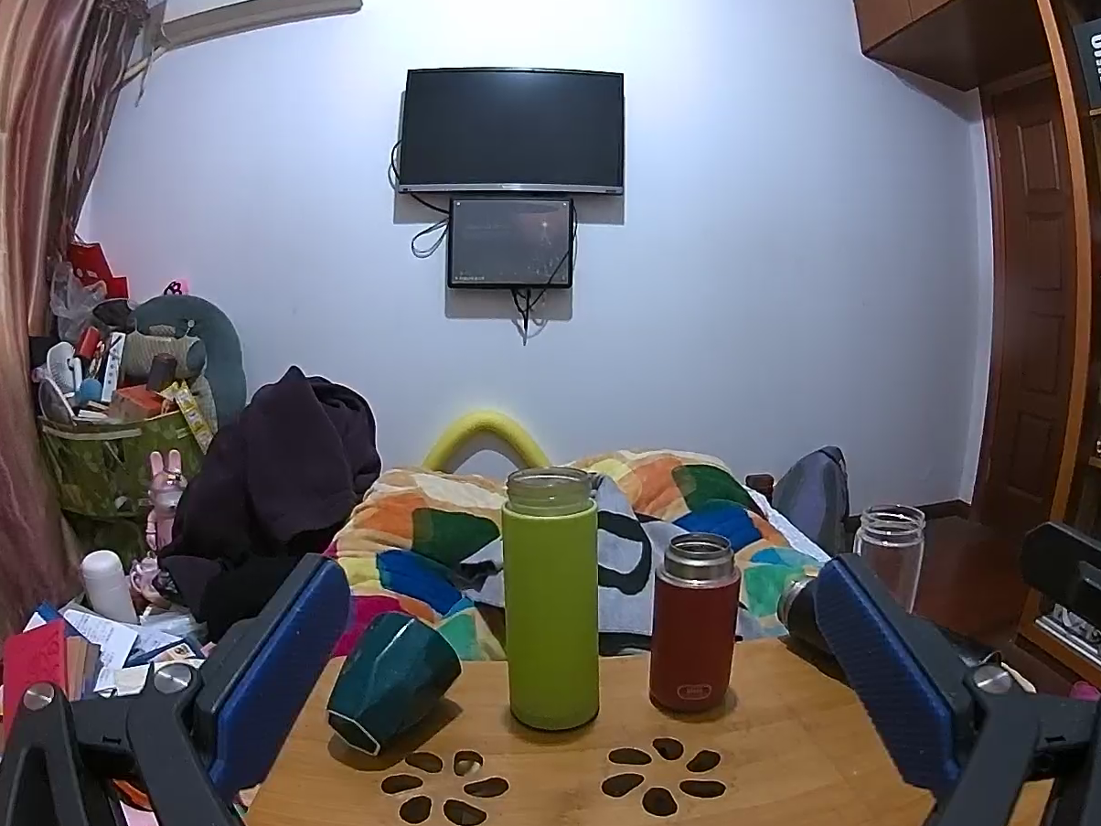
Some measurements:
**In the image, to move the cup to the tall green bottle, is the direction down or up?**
up

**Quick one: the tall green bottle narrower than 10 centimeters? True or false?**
true

